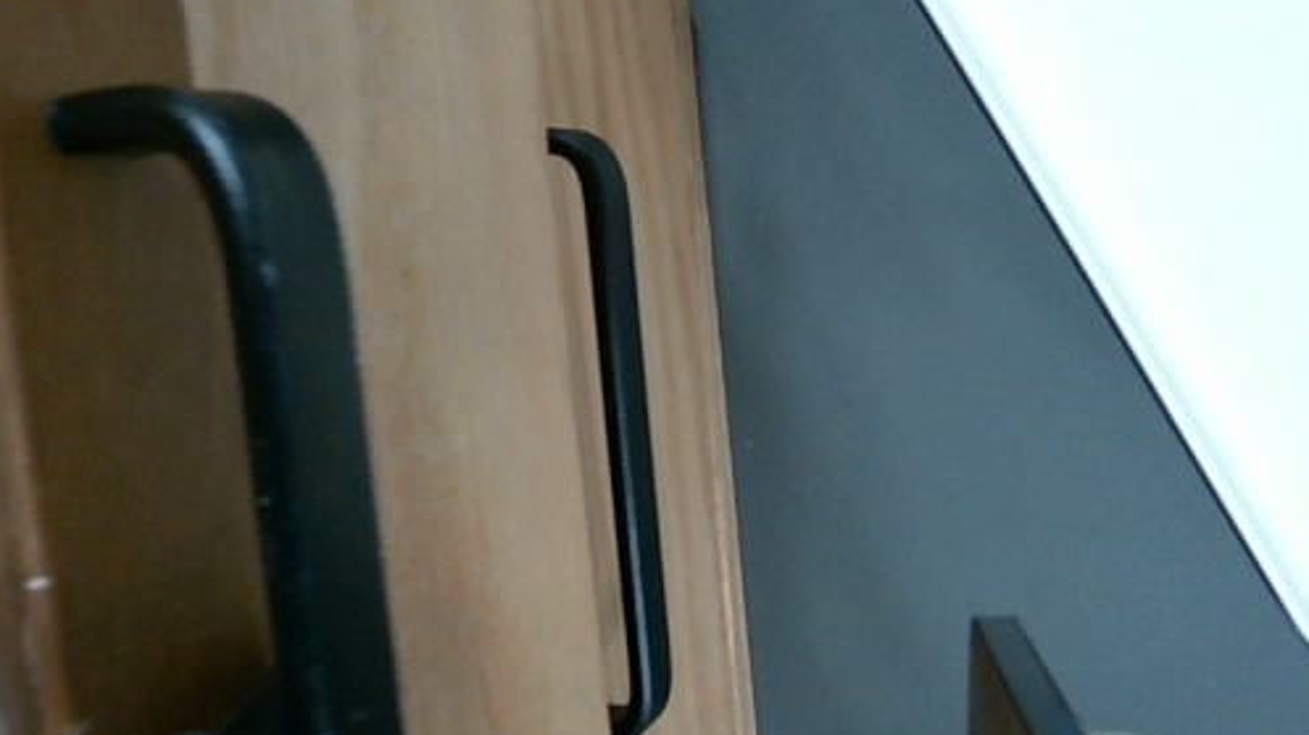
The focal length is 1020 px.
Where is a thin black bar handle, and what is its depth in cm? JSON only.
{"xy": [596, 167], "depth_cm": 26.4}
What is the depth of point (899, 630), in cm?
38.2
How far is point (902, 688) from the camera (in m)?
0.385
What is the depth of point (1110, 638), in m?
0.350
